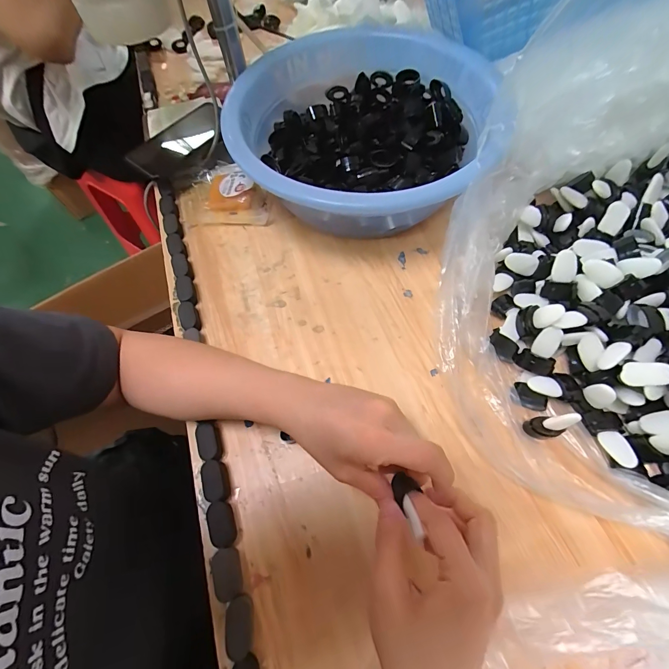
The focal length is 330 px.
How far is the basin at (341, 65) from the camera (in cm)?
44.5
